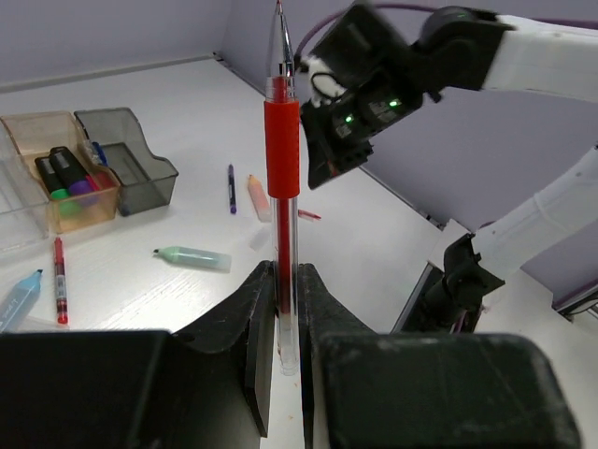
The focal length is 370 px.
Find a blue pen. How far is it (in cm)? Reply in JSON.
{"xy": [23, 295], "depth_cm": 37.9}
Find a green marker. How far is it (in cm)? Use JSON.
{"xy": [177, 254], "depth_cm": 48.6}
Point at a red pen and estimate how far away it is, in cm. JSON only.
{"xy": [59, 254], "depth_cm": 42.7}
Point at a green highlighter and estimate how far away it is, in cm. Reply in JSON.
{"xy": [67, 208], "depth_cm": 42.4}
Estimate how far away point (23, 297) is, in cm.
37.7
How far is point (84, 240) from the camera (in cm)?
45.8
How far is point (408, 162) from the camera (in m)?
0.832
